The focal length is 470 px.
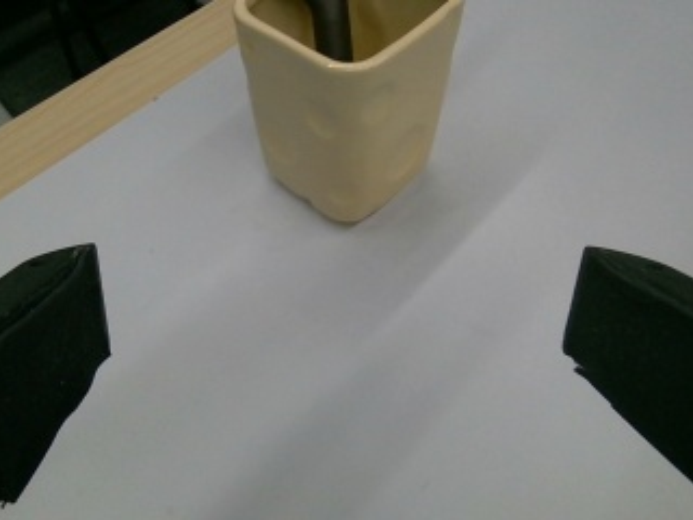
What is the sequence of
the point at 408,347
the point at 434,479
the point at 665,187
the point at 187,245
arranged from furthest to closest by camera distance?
the point at 665,187
the point at 187,245
the point at 408,347
the point at 434,479

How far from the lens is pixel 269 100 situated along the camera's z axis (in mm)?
230

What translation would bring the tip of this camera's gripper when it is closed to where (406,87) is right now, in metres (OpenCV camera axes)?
(0.026, -0.082, 0.093)

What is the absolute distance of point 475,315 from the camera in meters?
0.25

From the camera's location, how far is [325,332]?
0.24m

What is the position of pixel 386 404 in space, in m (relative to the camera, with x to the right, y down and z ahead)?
(0.018, 0.068, 0.224)

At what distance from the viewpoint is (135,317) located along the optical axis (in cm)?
24.5

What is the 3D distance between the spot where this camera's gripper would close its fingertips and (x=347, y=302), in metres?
0.14

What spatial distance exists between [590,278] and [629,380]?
0.02 metres

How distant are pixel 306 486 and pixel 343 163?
149 mm

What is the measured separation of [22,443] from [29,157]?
0.35 m

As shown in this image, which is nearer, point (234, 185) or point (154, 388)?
point (154, 388)

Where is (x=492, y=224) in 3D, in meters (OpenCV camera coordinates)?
(0.083, -0.021, 0.278)

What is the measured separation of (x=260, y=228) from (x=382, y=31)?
0.13 m

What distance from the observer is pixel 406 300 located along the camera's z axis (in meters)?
0.25

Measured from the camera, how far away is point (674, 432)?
0.08m

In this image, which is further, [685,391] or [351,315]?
[351,315]

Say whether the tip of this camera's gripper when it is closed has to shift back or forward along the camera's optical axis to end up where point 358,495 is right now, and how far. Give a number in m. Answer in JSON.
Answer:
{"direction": "forward", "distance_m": 0.090}

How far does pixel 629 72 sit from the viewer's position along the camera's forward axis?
1.139 feet

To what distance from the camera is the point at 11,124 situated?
35.5 centimetres

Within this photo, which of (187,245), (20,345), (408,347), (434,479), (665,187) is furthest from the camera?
(665,187)

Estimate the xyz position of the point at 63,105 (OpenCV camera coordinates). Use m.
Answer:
(-0.233, -0.128, 0.366)

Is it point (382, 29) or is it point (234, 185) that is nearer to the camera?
point (382, 29)

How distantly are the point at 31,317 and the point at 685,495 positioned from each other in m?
0.25

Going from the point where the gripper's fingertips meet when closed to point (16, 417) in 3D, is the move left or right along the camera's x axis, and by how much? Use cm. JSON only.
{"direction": "left", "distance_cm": 4.6}

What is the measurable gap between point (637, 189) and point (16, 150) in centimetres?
43.1

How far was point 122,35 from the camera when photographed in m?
1.46
